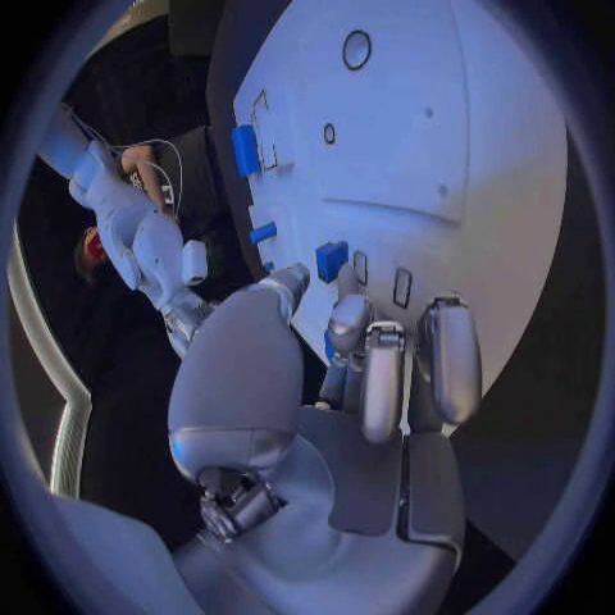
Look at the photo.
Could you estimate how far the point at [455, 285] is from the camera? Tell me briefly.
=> 7.3 cm or so.
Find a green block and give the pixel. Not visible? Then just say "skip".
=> skip
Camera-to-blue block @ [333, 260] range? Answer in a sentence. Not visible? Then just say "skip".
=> I'd say 12.8 cm.
